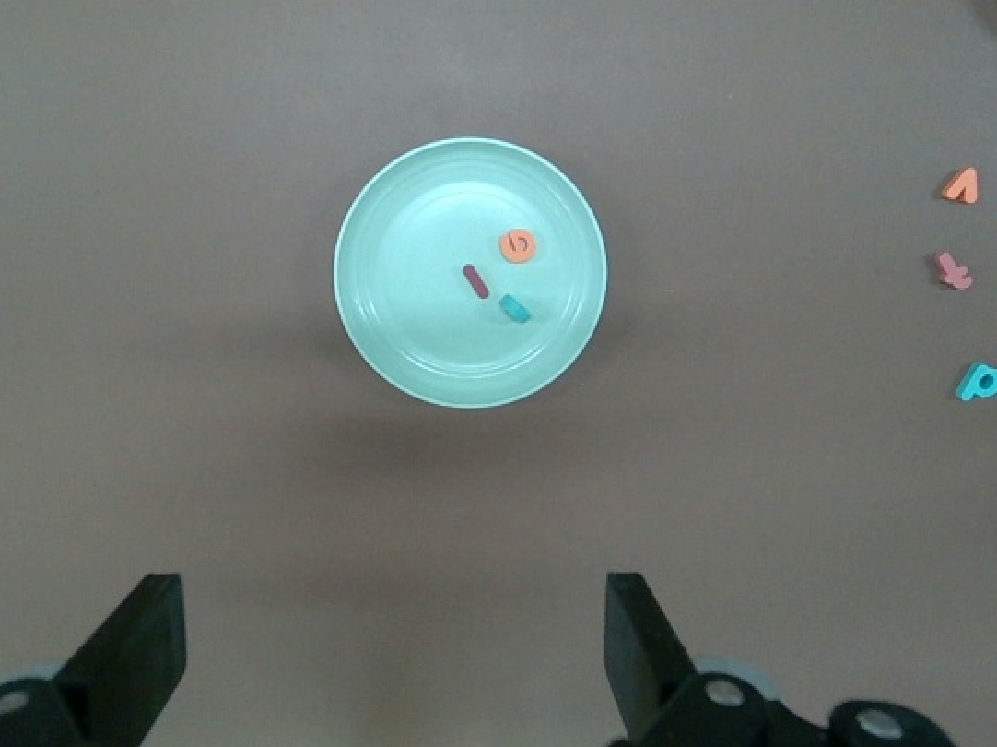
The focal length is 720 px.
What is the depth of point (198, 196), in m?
0.532
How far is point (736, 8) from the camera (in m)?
0.504
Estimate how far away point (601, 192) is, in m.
0.530
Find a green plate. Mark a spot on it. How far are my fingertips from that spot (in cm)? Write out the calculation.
Where the fingertips would meet: at (397, 588), depth: about 16.4 cm
Green plate: at (430, 216), depth: about 52.8 cm
Forward = object depth - fingertip depth = 52.8 - 16.4 = 36.4 cm
Right of the fingertips: about 0.1 cm
Down from the fingertips: about -13.7 cm
Straight-line distance = sqrt(forward^2 + right^2 + down^2) = sqrt(36.4^2 + 0.1^2 + (-13.7)^2) = 38.9 cm
